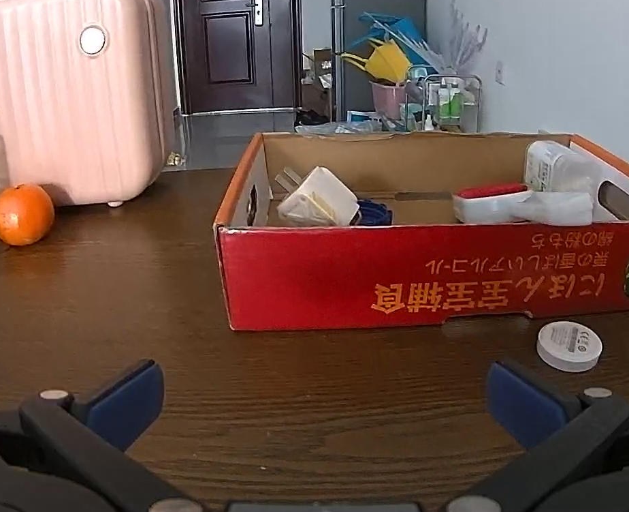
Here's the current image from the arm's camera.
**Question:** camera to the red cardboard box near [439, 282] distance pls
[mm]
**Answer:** 289mm

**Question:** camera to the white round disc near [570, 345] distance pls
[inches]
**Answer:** 10.4in

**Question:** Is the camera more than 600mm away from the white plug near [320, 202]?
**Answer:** nope

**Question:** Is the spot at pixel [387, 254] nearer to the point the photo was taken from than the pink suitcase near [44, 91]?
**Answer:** yep

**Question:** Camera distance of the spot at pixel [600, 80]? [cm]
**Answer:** 108.0cm

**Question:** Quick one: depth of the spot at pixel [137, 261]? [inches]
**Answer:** 15.7in

